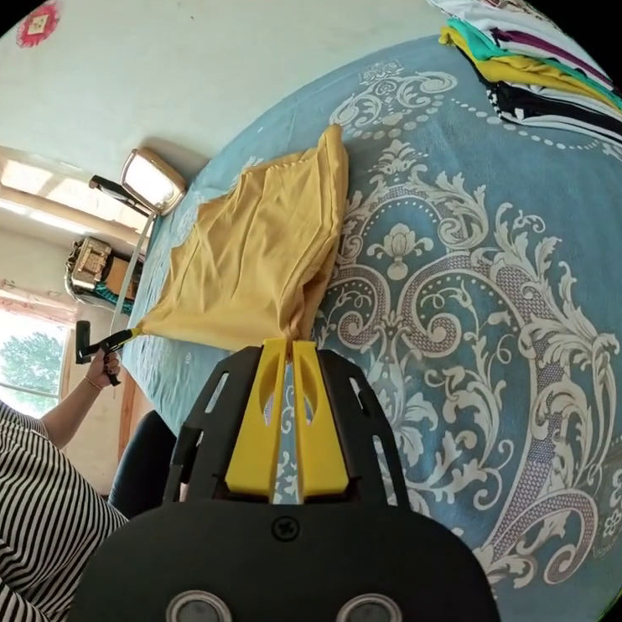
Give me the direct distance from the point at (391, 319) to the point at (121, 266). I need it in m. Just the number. 3.264
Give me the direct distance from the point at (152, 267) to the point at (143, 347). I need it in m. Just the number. 0.554
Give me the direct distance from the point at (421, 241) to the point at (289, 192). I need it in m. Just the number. 0.273
